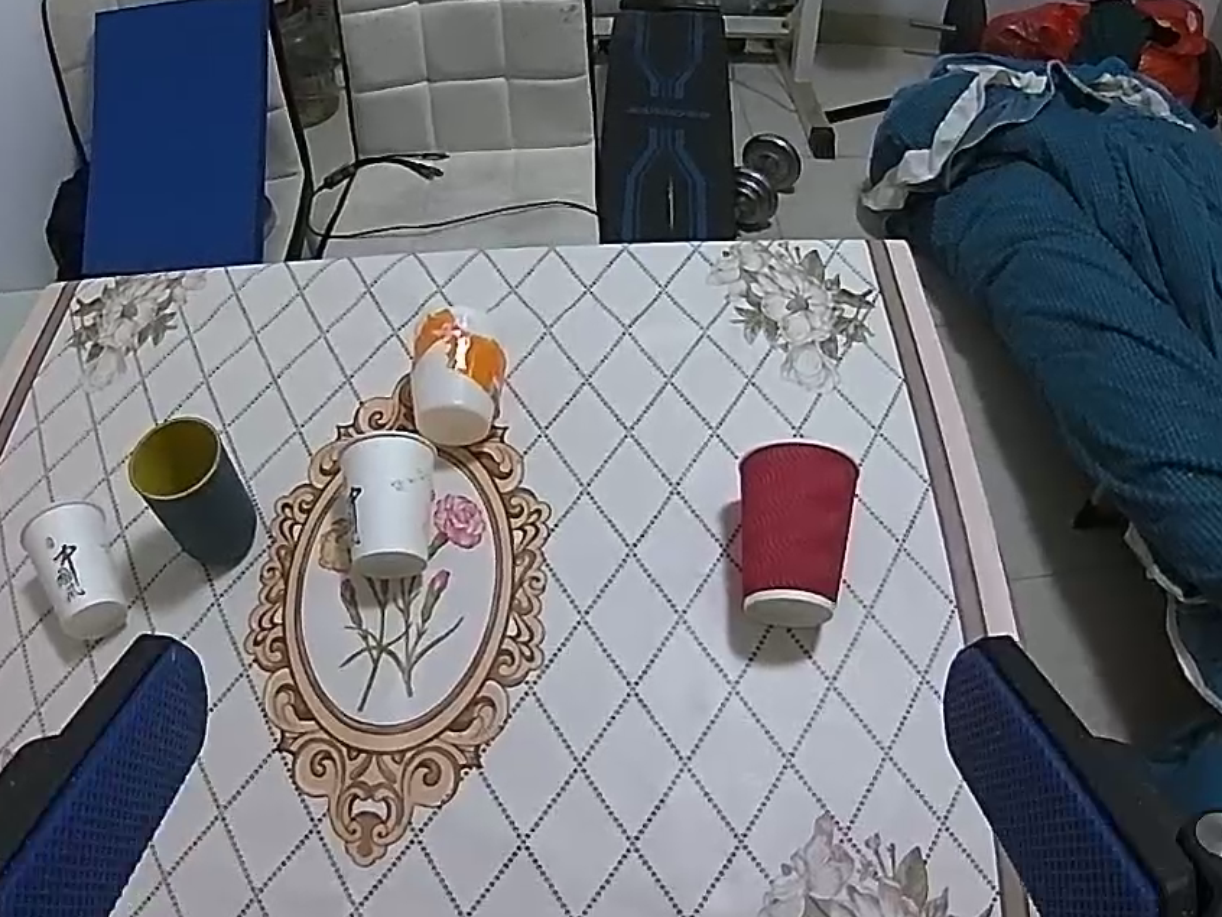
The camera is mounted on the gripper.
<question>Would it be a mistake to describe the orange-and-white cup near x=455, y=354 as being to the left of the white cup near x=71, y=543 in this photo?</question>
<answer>Yes.</answer>
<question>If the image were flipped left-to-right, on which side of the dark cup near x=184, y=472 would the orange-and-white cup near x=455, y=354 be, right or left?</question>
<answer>Left.</answer>
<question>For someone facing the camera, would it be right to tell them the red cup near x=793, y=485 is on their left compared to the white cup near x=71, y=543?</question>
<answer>Yes.</answer>
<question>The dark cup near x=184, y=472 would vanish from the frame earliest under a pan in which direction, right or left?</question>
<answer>Right.</answer>
